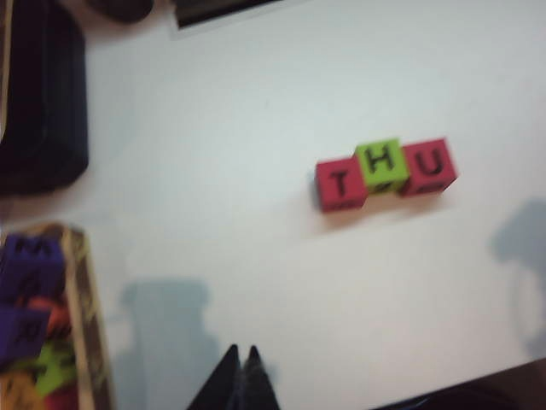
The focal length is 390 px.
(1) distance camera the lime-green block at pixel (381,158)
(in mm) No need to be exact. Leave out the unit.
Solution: 442
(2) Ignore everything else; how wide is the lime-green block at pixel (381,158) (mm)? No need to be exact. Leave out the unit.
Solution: 49
